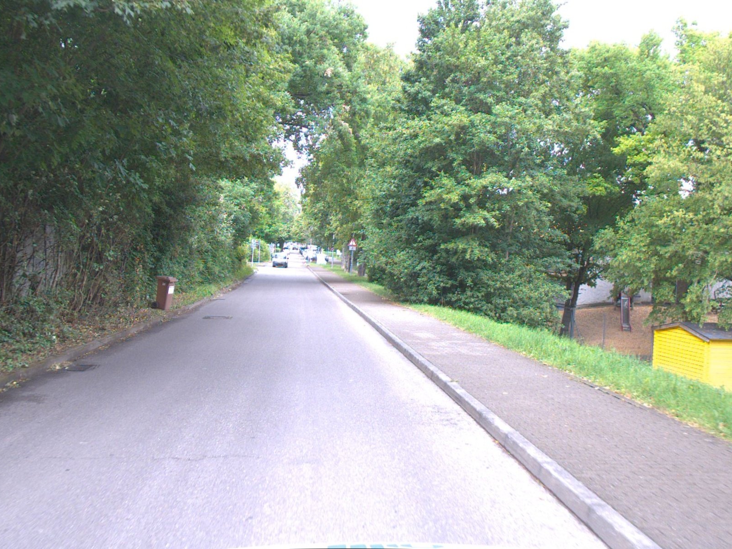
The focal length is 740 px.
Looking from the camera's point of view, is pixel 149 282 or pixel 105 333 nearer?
pixel 105 333

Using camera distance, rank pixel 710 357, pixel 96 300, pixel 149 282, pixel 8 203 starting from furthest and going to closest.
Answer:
pixel 710 357 → pixel 149 282 → pixel 96 300 → pixel 8 203

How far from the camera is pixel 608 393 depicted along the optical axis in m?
8.91

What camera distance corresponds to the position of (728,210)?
2490cm

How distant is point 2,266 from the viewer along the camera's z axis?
10583mm

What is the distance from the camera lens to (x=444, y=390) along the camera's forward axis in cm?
966

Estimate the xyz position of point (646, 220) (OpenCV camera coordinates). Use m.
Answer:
(10.23, -1.89, 27.18)

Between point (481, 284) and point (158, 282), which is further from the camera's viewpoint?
point (481, 284)

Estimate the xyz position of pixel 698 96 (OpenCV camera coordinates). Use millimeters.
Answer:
(11375, -5789, 25526)

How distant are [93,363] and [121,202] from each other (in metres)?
5.65

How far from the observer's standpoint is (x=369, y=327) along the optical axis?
1925cm

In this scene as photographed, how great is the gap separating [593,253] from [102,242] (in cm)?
2462

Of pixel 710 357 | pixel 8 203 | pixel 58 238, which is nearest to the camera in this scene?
pixel 8 203

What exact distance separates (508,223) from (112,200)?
633 inches

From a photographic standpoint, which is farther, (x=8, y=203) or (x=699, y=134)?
(x=699, y=134)

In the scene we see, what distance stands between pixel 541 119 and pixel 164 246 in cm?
1421

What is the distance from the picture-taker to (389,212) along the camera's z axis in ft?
99.5

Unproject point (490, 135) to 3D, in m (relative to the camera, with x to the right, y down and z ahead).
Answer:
(4.19, -4.49, 25.07)

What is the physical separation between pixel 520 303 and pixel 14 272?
19.8m

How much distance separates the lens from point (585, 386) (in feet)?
30.8

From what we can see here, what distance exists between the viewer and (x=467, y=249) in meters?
26.7

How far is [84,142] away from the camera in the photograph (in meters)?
10.1

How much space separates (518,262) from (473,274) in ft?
5.61
